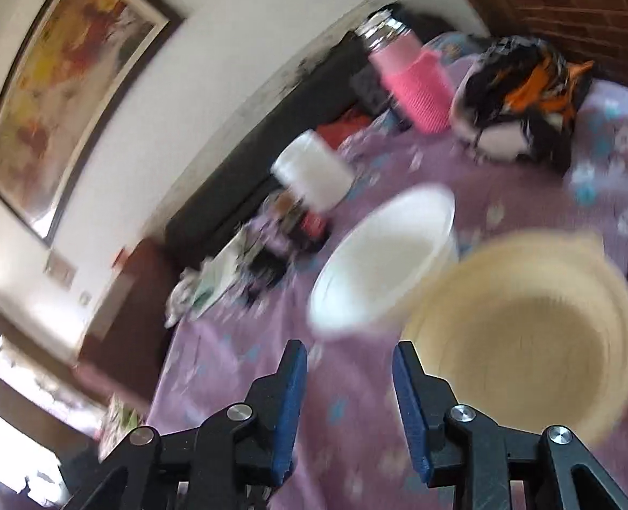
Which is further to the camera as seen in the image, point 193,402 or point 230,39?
point 230,39

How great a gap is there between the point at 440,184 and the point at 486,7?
1.375 meters

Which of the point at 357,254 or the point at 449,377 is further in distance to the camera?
the point at 357,254

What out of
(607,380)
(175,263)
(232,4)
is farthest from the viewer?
(175,263)

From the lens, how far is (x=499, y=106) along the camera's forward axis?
28.5 centimetres

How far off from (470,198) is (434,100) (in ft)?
0.588

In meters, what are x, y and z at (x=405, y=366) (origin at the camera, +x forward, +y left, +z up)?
(0.094, -0.027, -0.034)

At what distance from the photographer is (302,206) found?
0.465 m

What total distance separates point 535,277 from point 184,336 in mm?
684

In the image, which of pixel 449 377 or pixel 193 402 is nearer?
pixel 449 377

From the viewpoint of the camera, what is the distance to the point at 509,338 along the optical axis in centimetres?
19.0

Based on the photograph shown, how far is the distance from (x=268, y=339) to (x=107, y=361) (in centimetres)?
128.6

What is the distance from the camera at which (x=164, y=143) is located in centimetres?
168.2

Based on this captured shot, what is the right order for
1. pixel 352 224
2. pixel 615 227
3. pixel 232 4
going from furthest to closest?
pixel 232 4
pixel 352 224
pixel 615 227

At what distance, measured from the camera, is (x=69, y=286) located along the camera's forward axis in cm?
220.0

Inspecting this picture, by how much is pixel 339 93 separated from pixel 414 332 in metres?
1.388

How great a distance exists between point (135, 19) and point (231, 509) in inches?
79.17

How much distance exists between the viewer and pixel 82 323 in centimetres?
243.7

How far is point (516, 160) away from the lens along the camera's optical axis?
27.3 centimetres

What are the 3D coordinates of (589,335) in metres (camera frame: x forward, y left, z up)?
(0.143, -0.164, -0.048)

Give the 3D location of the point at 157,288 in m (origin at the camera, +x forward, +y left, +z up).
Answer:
(1.744, 0.899, -0.186)

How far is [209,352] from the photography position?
1.749 ft

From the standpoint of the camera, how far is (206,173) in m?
1.789
